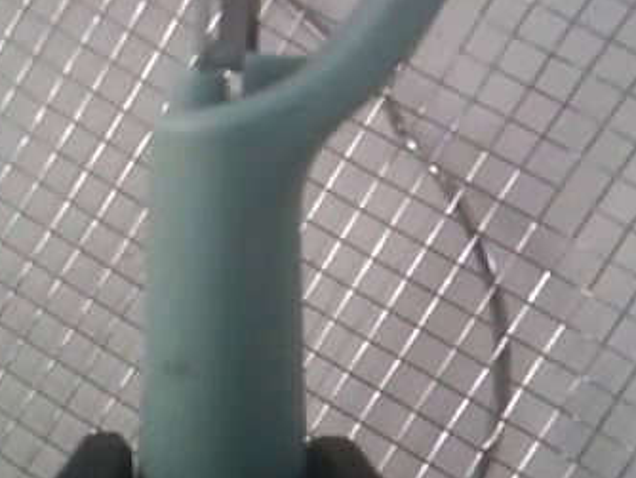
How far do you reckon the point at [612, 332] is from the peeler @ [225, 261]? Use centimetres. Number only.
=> 8.6
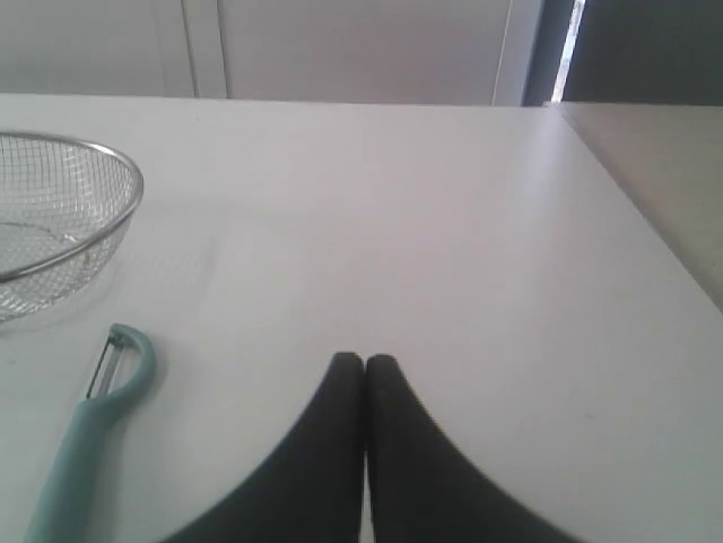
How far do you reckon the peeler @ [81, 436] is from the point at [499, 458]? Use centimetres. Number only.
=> 21.3
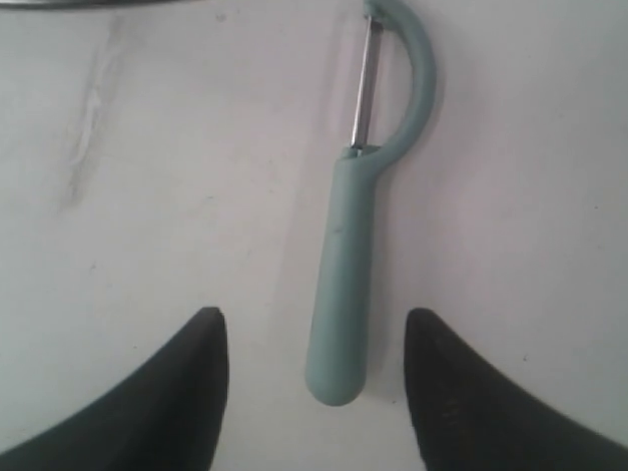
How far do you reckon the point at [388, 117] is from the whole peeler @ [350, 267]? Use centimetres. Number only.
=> 6.3
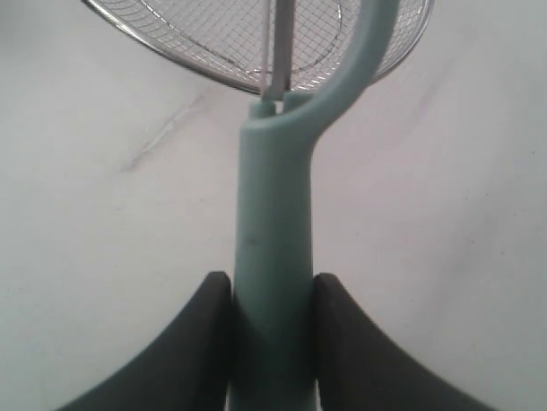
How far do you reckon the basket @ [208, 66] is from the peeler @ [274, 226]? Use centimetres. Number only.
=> 17.9
